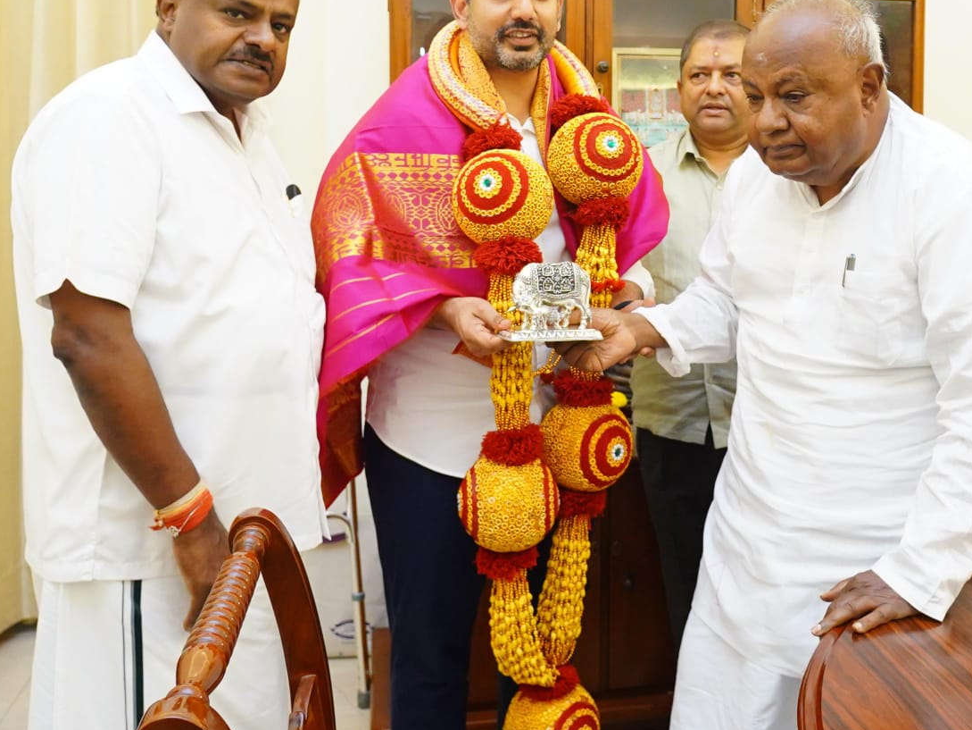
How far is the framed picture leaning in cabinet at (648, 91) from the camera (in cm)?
302.7
